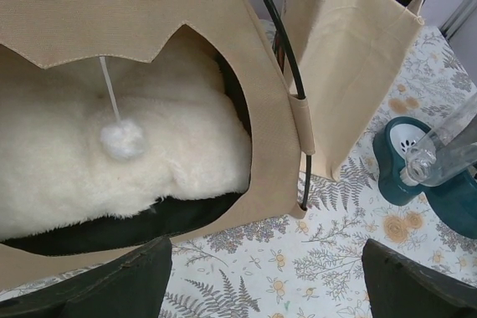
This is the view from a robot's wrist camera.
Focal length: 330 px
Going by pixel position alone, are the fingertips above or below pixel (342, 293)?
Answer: Above.
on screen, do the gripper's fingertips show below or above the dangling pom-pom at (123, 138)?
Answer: Below.
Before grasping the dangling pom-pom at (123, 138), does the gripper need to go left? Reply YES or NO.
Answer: YES.
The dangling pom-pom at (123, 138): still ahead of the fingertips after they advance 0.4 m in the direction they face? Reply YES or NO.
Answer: NO.
